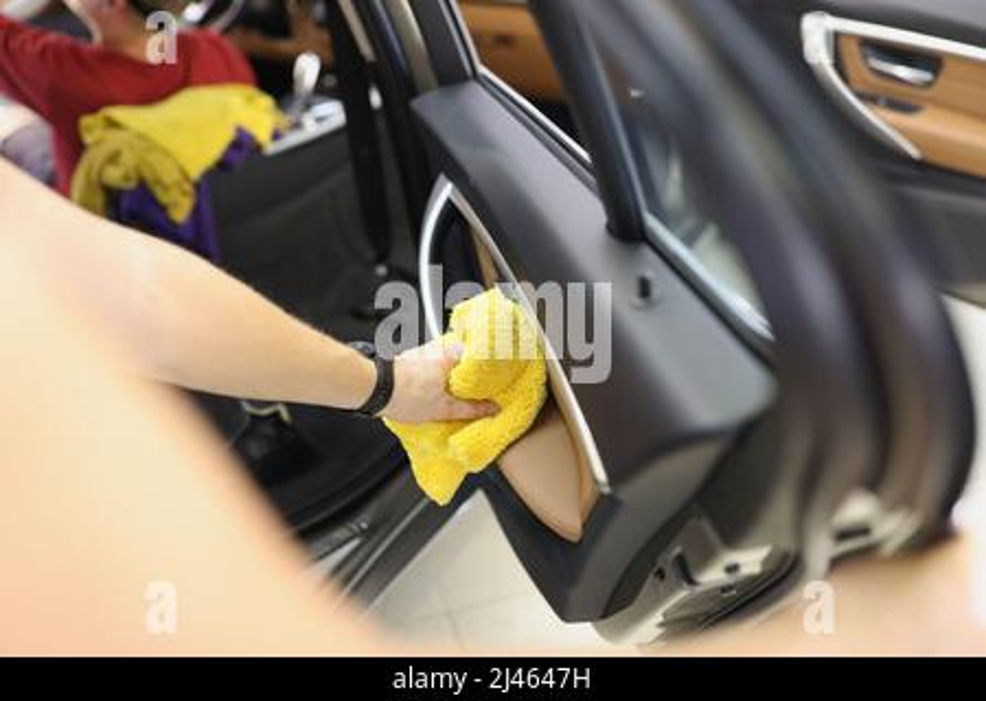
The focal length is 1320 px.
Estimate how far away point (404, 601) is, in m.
1.779
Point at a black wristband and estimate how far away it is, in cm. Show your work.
Position in the image: (382, 382)
Opposite edges: (371, 345), (377, 415)
Apparent size = sqrt((377 - 371)^2 + (415 - 345)^2) = 70 px
Physical size: about 7.2 cm
Depth = focal length * physical size / apparent size = 1320 * 7.2 / 70 = 135.8 cm
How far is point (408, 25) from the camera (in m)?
1.728
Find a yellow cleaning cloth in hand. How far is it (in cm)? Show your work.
Position in the image: (480, 380)
Opposite edges: (434, 500), (520, 307)
Apparent size = sqrt((520 - 434)^2 + (500 - 307)^2) = 211 px
Physical size: about 22.6 cm
Depth = focal length * physical size / apparent size = 1320 * 22.6 / 211 = 141.4 cm
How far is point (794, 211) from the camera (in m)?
0.991
